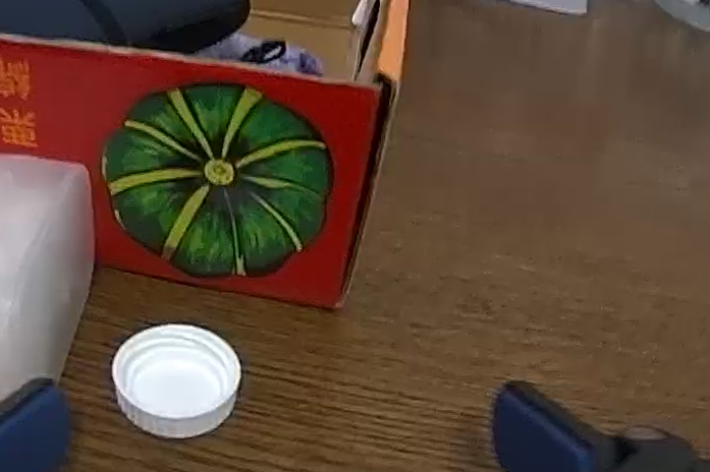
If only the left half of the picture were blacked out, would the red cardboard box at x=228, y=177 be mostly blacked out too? yes
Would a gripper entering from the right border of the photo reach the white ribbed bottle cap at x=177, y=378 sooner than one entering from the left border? no
